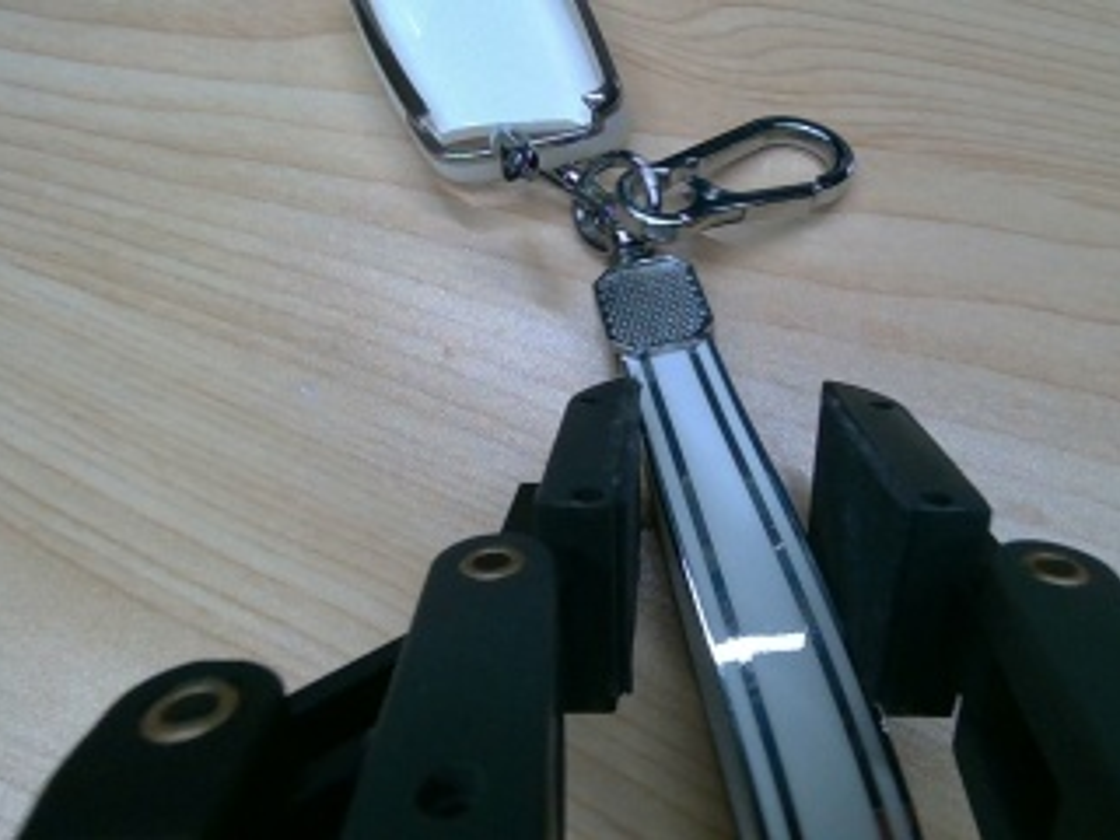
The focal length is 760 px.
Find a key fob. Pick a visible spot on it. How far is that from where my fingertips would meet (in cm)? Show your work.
Where the fingertips would meet: pixel (727, 464), depth ≈ 11.2 cm
Key fob: pixel (495, 64), depth ≈ 13.4 cm
Ahead = object depth - fingertip depth = 13.4 - 11.2 = 2.2 cm
Right of the fingertips ≈ -3.9 cm
Down from the fingertips ≈ -6.9 cm
Straight-line distance = sqrt(ahead^2 + right^2 + down^2) = sqrt(2.2^2 + (-3.9)^2 + (-6.9)^2) = 8.2 cm
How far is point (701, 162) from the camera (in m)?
0.131
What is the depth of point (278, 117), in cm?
14.5
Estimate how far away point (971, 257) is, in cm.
13.2
